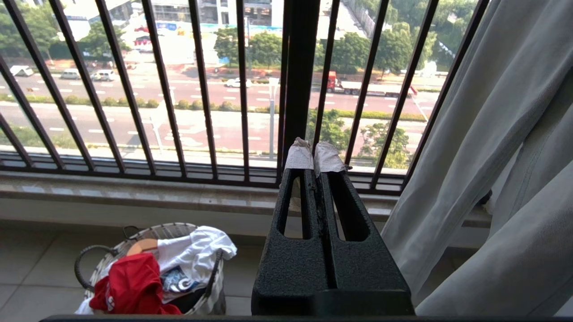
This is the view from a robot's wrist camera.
1. Of the two, the white shirt at (197, 251) and the garment at (130, 286), which one is farther back?
The farther one is the white shirt.
2. Between the laundry basket at (148, 234) and pixel (537, 289), what's closest to the camera?
Pixel (537, 289) is closer to the camera.
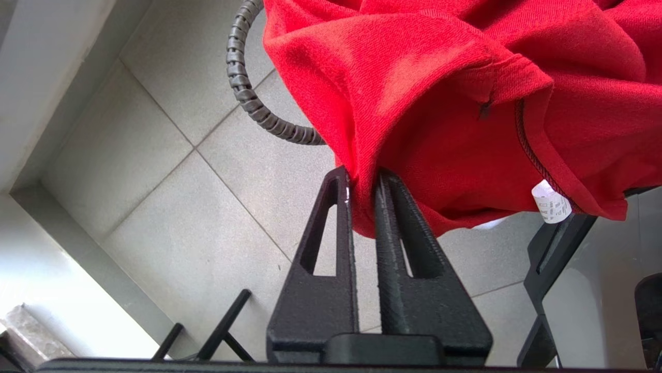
3. Of the two, pixel (19, 59) and pixel (212, 293), which one is farther back?
The farther one is pixel (212, 293).
4. Between pixel (28, 258) and pixel (69, 75), what's closest to the camera?
Pixel (69, 75) is closer to the camera.
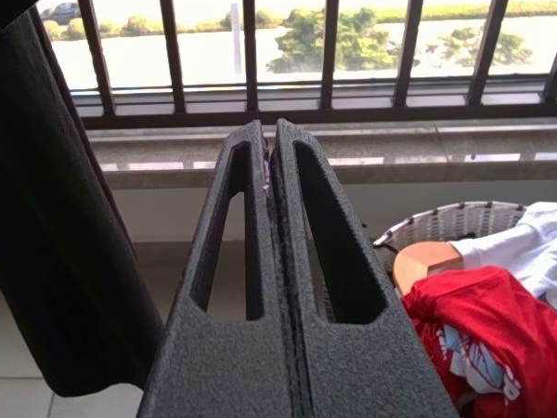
5. Of the two, pixel (520, 258) and pixel (430, 182), which one is farther back?
The farther one is pixel (430, 182).
6. Between pixel (425, 226) and pixel (494, 346), what's closest to the camera?
Pixel (494, 346) is closer to the camera.
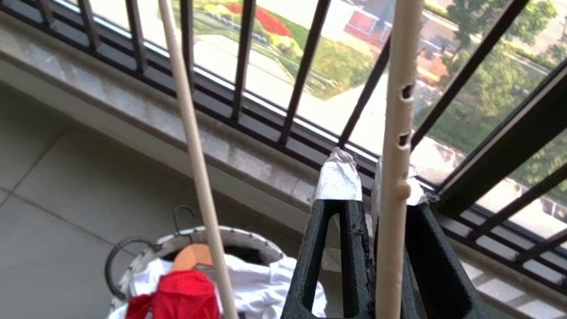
7. Of the two, pixel (142, 177) and pixel (210, 305), which one is farther back?
The farther one is pixel (142, 177).
8. Between the white shirt at (270, 291) and pixel (312, 160), what's closest to the camera?
The white shirt at (270, 291) is closer to the camera.
